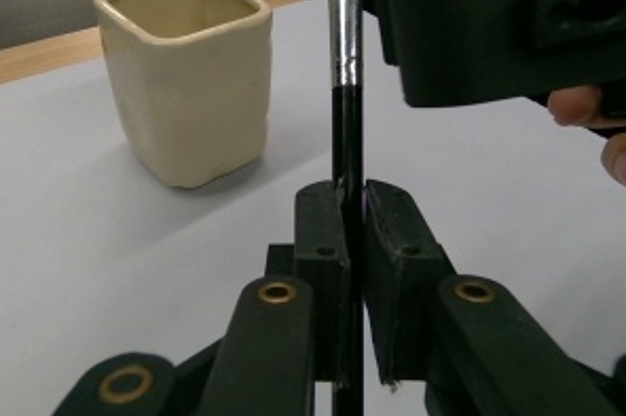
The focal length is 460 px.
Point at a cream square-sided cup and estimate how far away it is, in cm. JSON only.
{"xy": [185, 22], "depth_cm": 30.2}
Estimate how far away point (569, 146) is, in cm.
37.2
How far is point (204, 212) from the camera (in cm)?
29.0
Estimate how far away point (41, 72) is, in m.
0.41
